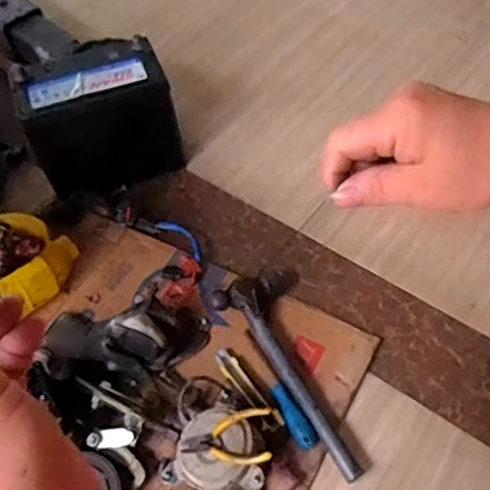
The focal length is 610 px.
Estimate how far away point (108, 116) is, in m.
0.946
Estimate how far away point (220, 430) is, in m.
0.703
